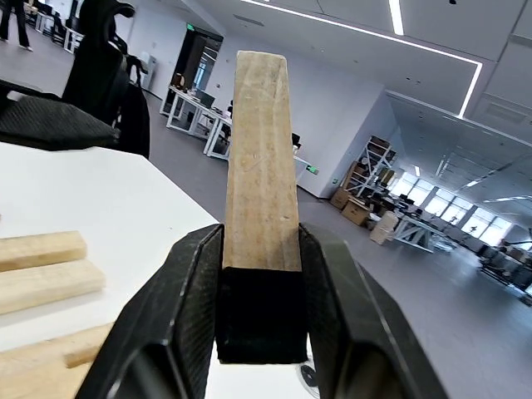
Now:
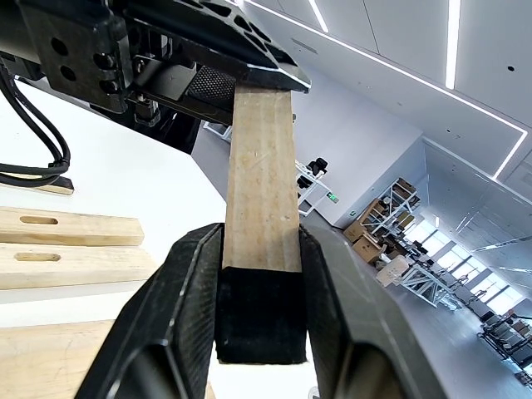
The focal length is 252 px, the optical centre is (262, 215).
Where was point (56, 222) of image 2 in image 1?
out of view
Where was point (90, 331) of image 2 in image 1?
[25, 356]
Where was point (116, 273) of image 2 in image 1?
[57, 291]
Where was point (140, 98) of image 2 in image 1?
moved
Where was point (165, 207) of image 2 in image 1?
[117, 213]
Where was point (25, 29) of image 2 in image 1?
moved
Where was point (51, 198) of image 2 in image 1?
out of view
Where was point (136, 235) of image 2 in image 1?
[77, 248]
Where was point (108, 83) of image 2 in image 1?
moved
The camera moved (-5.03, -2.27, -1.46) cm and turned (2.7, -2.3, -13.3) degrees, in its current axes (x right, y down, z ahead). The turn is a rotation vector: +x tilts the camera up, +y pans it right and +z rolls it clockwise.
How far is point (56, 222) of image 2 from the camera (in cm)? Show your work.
Match in image 1: out of view, so can't triangulate
Depth by eye ~ 25.9 cm
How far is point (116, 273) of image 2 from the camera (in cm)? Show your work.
Match in image 1: (57, 291)
Lens distortion: small
With the camera's turn undone = (57, 291) rotated by (-2.7, 2.3, 13.3) degrees = (58, 254)
Parallax in x = 58 - 116 = -58 px
Pixels from centre = 58 - 262 = -204 px
Depth = (focal length * move right - pixels from centre * move ahead) / parallax = (252 * (-5.03) - (-204) * (-1.46)) / (-58) = (-1267.56 - 297.84) / (-58) = -1565.4 / (-58) = 27.0 cm
